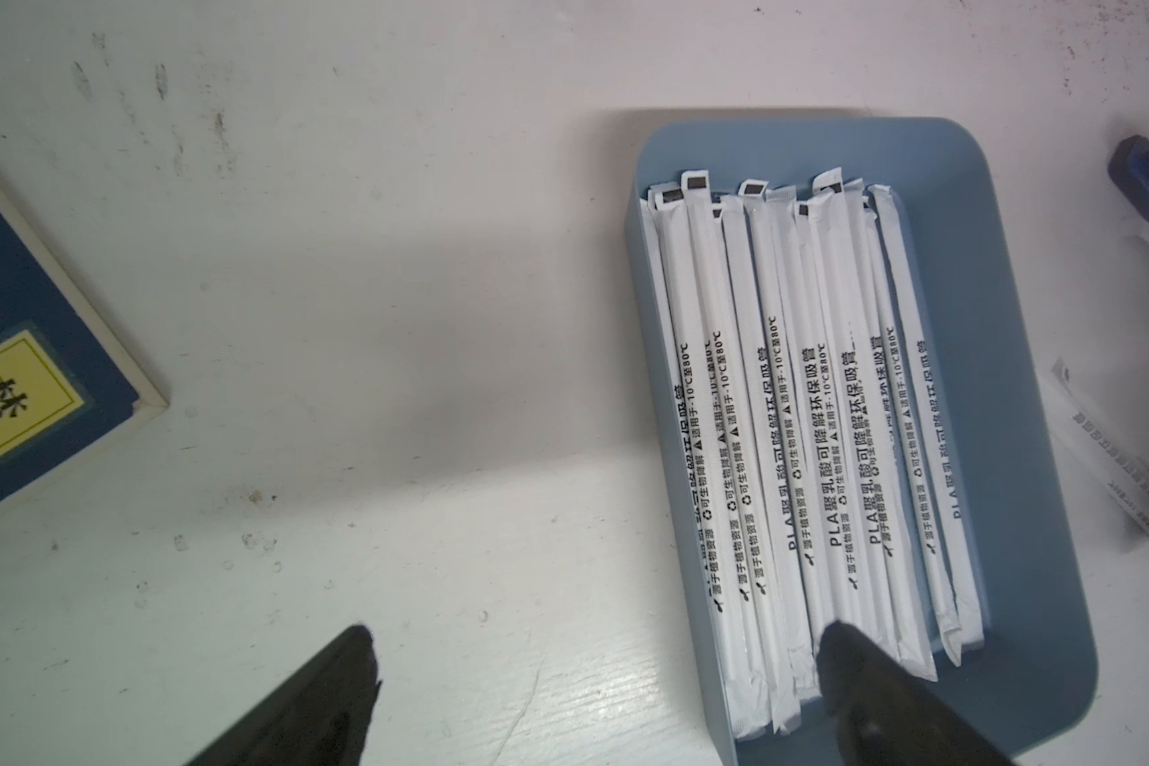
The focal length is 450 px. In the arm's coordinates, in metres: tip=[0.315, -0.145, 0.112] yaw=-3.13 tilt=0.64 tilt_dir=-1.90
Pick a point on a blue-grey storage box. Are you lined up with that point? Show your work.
Blue-grey storage box: pixel (1022, 687)
Going straight down, the gripper lands at: (552, 551)
Error right in the image ≈ 0.227 m
Error up in the image ≈ -0.067 m
Image right, in the arm's axes = (cos(yaw), sin(yaw)) = (cos(-3.13), sin(-3.13)) = (-1.000, -0.012)
Image up, in the arm's axes = (-sin(yaw), cos(yaw)) = (0.012, -1.000)
Move = error right × image right + error up × image up = 0.227 × (-1.000, -0.012) + (-0.067) × (0.012, -1.000) = (-0.228, 0.064) m
New position = tip + move = (0.315, -0.145) + (-0.228, 0.064) = (0.087, -0.081) m
Distance to move = √((-0.228)² + 0.064²) = 0.237 m
Lined up (within 0.02 m)? 0.237 ≥ 0.02, so no
